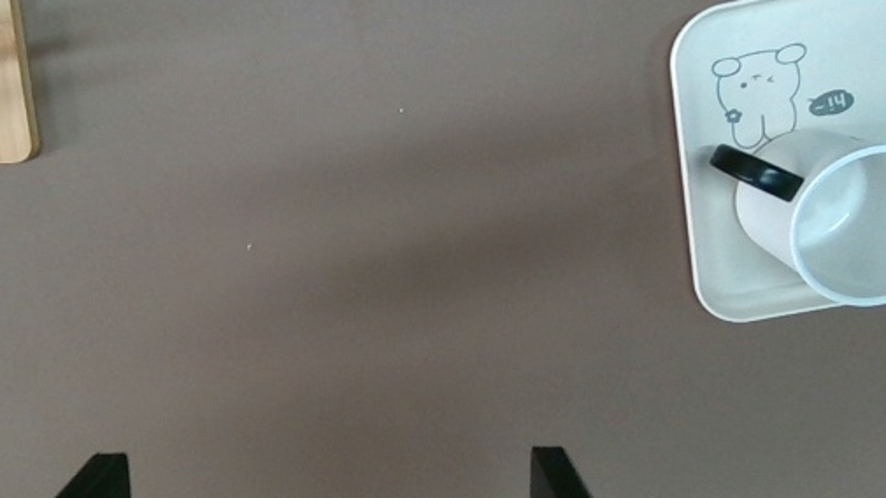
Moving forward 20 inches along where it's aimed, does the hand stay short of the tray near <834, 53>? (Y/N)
N
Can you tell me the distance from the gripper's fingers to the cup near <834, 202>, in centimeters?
about 43.2 centimeters
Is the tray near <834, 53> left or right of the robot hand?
right
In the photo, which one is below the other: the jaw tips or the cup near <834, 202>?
the jaw tips
